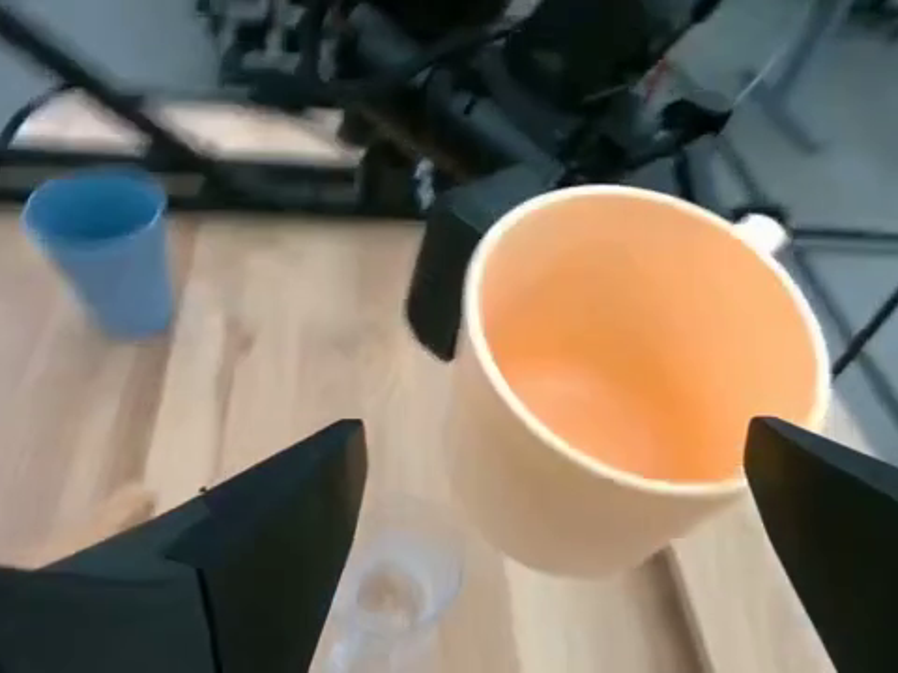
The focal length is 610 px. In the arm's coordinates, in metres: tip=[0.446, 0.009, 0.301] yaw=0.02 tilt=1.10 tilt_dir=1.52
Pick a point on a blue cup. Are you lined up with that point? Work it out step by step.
Blue cup: at (96, 208)
Where the gripper would land if it went straight down: (546, 460)
Offset right in the picture ~ -0.266 m
Offset up in the picture ~ 0.289 m
Picture right, in the arm's axes = (cos(yaw), sin(yaw)) = (cos(0.02), sin(0.02)) = (1.000, 0.020)
Picture up, in the arm's axes = (-sin(yaw), cos(yaw)) = (-0.020, 1.000)
Move = offset right * picture right + offset up * picture up = -0.266 * (1.000, 0.020) + 0.289 * (-0.020, 1.000) = (-0.272, 0.284) m
Target = tip + move = (0.446, 0.009) + (-0.272, 0.284) = (0.174, 0.293) m
Distance to move = sqrt((-0.272)**2 + 0.284**2) = 0.393 m
Lined up (within 0.02 m)? 0.393 >= 0.02, so no
